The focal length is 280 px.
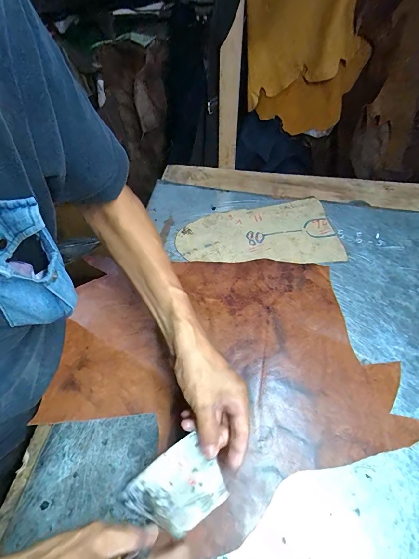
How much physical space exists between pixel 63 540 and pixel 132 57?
1.637 m

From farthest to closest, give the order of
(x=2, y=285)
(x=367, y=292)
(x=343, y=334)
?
(x=367, y=292)
(x=343, y=334)
(x=2, y=285)

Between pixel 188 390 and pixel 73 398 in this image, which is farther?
pixel 73 398

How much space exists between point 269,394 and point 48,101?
0.382m

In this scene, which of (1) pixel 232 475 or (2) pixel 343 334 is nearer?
(1) pixel 232 475

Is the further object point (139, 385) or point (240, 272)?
point (240, 272)

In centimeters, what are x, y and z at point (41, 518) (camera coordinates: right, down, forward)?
(-17.6, 25.0, 29.1)

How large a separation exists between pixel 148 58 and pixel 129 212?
1.324 meters

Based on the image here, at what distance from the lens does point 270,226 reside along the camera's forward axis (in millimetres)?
539

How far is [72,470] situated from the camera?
318 millimetres

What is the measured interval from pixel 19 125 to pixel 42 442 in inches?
13.58

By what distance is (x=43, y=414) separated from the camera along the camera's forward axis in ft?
1.136

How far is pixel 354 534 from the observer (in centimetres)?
29.1

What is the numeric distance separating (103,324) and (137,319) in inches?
1.98

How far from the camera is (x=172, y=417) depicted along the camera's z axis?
0.350 meters

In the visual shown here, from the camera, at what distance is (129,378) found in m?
0.378

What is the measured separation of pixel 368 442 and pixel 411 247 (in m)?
0.356

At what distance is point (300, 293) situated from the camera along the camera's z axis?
454 mm

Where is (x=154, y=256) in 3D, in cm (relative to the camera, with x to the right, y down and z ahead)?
(-6.5, -2.7, 32.7)

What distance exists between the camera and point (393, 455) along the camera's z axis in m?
0.328

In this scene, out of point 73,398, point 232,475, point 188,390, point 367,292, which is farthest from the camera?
point 367,292

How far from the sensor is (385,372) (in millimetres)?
383

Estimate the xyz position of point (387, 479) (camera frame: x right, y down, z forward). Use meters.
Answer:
(0.202, 0.227, 0.316)
